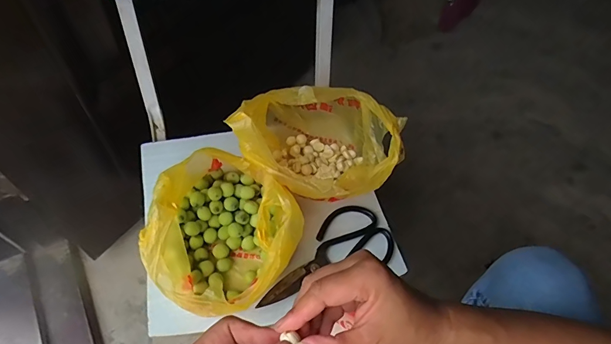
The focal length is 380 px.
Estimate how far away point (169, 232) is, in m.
0.39
